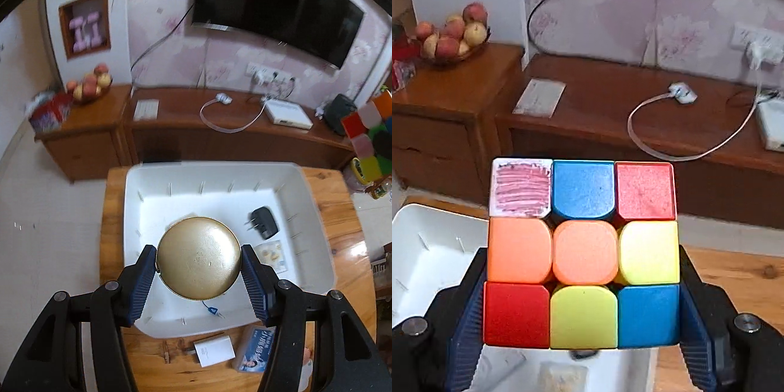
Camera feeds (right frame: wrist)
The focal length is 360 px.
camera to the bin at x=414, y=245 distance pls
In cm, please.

~41.6cm

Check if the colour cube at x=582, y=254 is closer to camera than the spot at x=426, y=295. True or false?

true

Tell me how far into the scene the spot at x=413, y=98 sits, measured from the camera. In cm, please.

~92.0cm

